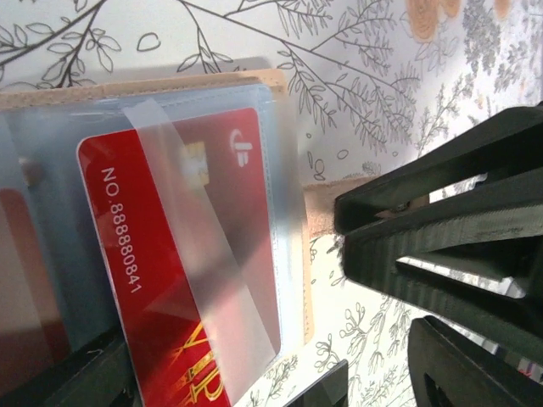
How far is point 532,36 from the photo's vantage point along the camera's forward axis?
0.36 m

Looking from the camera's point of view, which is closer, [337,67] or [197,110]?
[197,110]

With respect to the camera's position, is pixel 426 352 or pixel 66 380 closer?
pixel 66 380

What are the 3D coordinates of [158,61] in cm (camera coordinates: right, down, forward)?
(-3.0, -3.7, 9.6)

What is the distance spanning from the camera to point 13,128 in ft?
0.22

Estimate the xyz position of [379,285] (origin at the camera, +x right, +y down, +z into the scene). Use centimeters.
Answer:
(3.3, 2.5, 11.3)

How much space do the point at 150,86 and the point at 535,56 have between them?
1.461 feet

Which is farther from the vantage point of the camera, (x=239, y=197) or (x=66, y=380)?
(x=239, y=197)

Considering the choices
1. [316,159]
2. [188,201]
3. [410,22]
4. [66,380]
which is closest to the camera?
[66,380]

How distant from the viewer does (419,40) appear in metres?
0.20

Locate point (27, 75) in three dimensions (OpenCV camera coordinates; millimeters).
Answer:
(-51, -27, 76)

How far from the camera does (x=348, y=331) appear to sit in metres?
0.18

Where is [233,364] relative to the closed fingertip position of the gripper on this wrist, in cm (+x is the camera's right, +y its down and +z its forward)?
(-1.4, 1.2, 0.9)

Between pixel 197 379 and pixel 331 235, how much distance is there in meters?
0.08

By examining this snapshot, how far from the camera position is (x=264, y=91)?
0.349ft

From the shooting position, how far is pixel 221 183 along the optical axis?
0.308 feet

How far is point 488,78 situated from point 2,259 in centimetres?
32.4

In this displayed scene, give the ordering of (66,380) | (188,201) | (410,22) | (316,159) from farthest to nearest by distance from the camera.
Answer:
(410,22) > (316,159) > (188,201) > (66,380)

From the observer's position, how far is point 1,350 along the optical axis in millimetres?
68

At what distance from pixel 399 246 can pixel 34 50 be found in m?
0.10

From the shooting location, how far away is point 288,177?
4.60 inches

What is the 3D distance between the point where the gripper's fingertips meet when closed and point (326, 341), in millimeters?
78

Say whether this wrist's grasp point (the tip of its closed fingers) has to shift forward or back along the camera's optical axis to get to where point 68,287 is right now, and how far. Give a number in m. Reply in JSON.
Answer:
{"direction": "back", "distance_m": 0.020}

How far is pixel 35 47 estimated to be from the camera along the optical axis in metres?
0.08

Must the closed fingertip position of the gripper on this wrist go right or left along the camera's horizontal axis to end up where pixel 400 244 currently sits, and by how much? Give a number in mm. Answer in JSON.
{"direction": "right", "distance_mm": 34}

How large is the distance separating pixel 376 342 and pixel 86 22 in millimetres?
192
